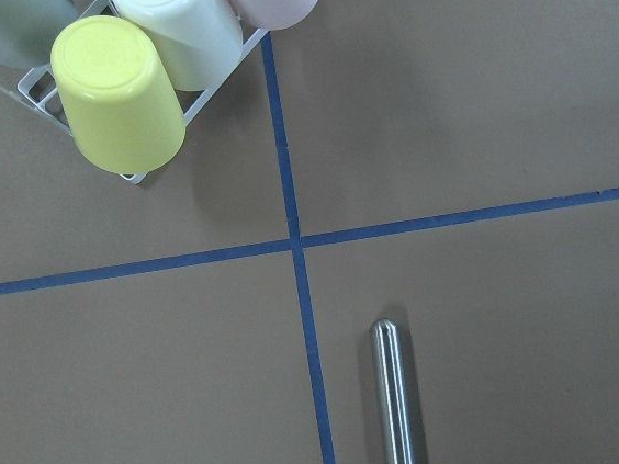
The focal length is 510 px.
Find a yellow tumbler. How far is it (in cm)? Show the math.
Pixel: (123, 113)
Edges: (65, 112), (168, 77)
Size in the image = √((168 - 65)² + (112 - 77)²) = 109 px
True size ≈ 6.4 cm
Depth = focal length · true size / size in the image = 510 · 6.4 / 109 = 29.9 cm
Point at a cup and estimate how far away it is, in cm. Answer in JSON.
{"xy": [194, 31], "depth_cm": 31.4}
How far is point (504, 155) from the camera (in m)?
0.443
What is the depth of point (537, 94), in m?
0.448
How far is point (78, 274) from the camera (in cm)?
43.0
